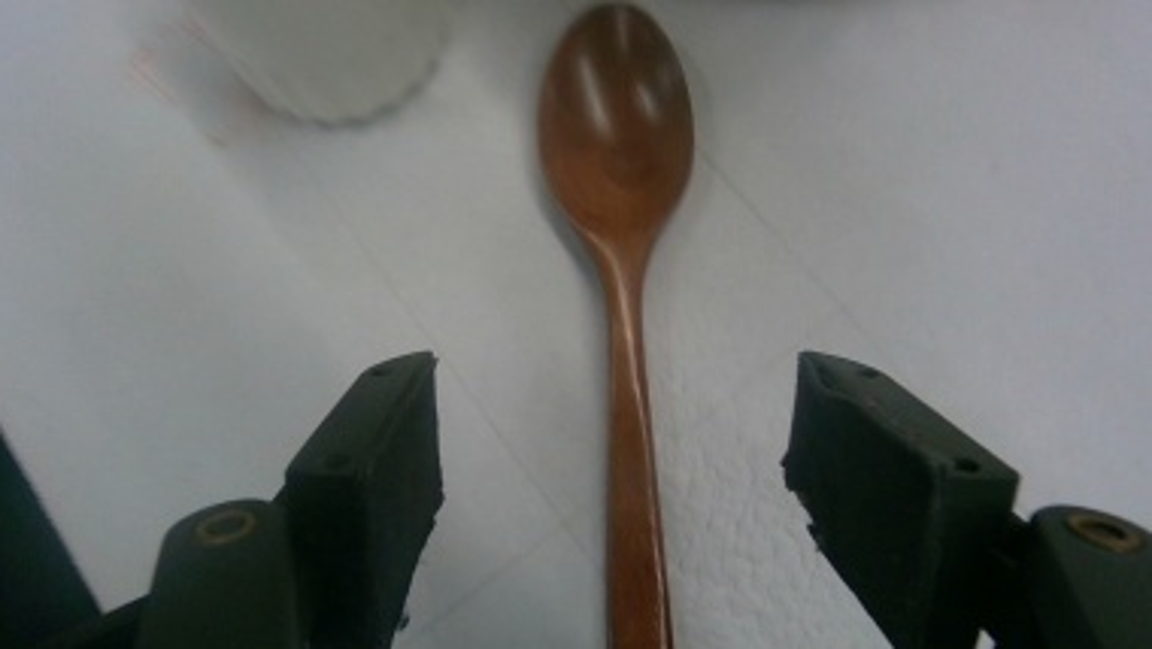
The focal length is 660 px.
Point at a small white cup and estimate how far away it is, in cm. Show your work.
Position in the image: (331, 56)
Endpoints: (231, 62), (435, 62)
Span in the image = 435 - 231 = 204 px
Real span ≈ 5.3 cm
Distance from the camera = focal length · real span / span in the image = 660 · 5.3 / 204 = 17.1 cm
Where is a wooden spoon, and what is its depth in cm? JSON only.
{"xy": [613, 98], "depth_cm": 17.2}
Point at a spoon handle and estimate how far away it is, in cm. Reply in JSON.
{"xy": [641, 638], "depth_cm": 15.8}
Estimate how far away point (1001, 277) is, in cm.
17.5
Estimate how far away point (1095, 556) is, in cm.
6.1
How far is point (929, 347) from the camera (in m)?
0.172
